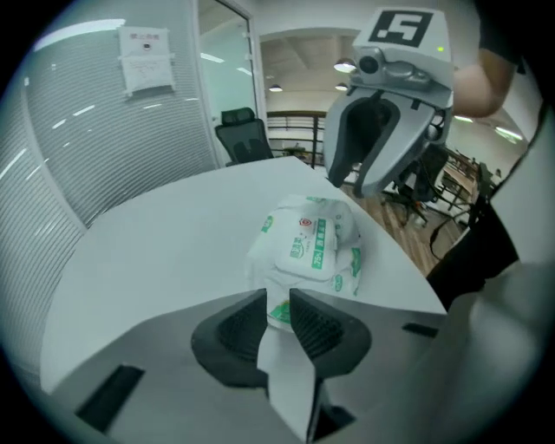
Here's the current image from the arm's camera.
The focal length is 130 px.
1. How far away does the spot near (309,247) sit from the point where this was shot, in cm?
around 14.9cm
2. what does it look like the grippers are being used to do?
handle a white plastic package
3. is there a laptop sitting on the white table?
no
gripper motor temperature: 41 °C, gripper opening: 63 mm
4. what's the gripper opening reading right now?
63 mm
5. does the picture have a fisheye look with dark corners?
yes, dark rounded corners
